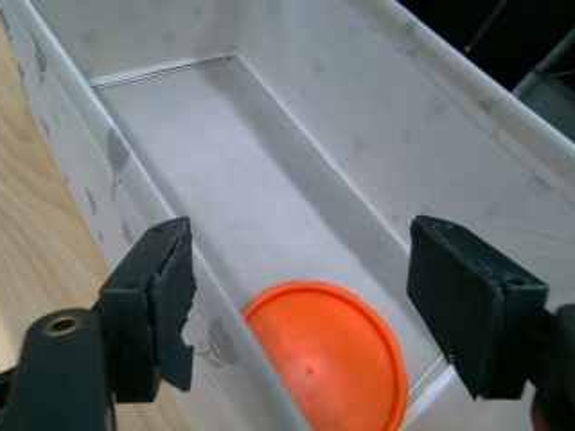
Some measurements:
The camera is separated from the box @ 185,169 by 40.5 cm.
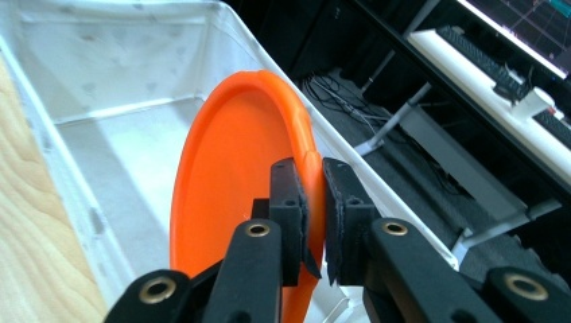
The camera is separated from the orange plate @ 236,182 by 19.1 cm.
